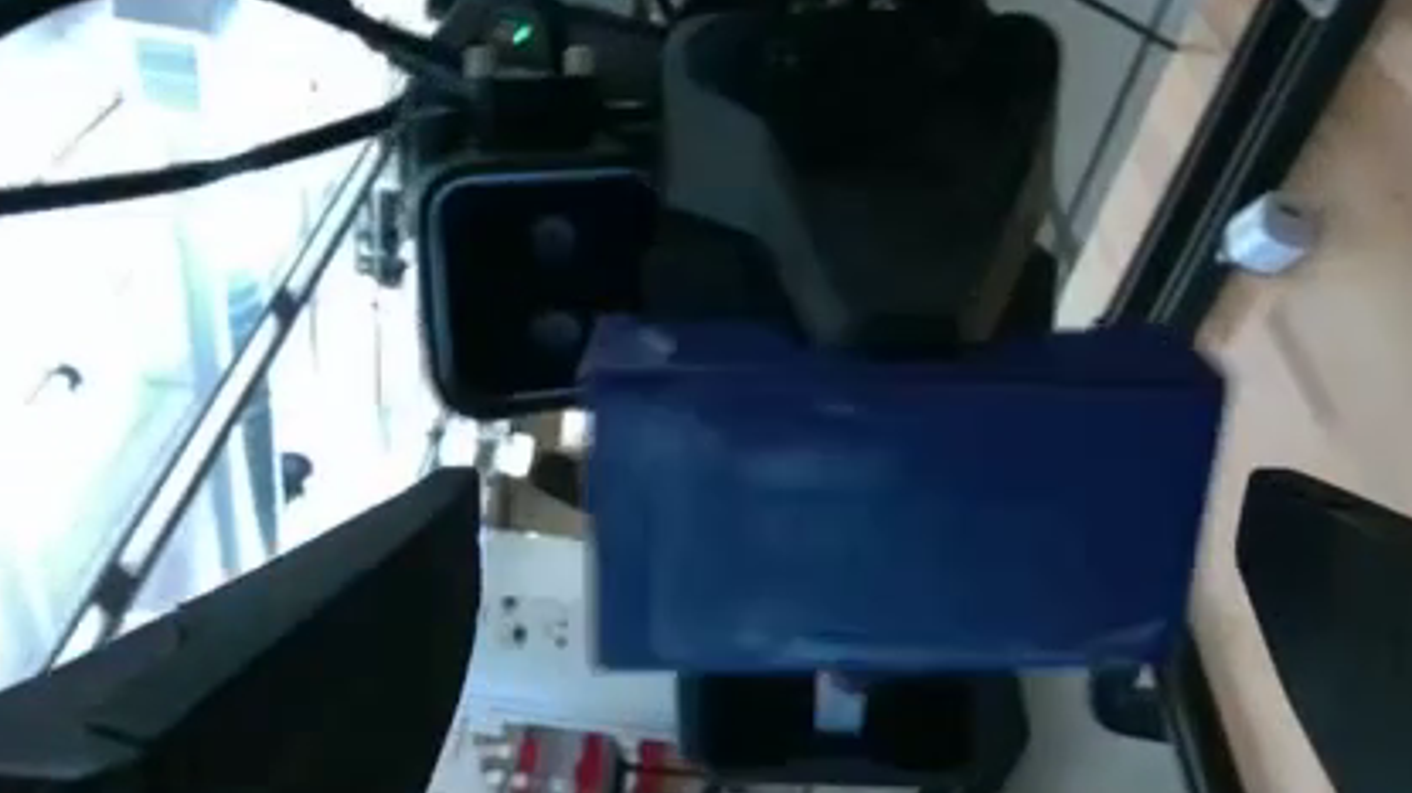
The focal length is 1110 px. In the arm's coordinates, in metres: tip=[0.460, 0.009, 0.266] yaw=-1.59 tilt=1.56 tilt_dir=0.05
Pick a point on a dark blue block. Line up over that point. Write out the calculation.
Dark blue block: at (876, 515)
Spot straight below the gripper: (870, 512)
Gap right in the picture ≈ 0.000 m
Gap up in the picture ≈ -0.001 m
Picture right, in the arm's axes = (cos(yaw), sin(yaw)) = (cos(-1.59), sin(-1.59)) = (-0.019, -1.000)
Picture up, in the arm's axes = (-sin(yaw), cos(yaw)) = (1.000, -0.019)
Move = gap right × picture right + gap up × picture up = 0.000 × (-0.019, -1.000) + (-0.001) × (1.000, -0.019) = (-0.001, 0.000) m
Target = tip + move = (0.460, 0.009) + (-0.001, 0.000) = (0.459, 0.009) m
Distance to move = √((-0.001)² + 0.000²) = 0.001 m
Lined up already (within 0.02 m)? 0.001 < 0.02, so yes
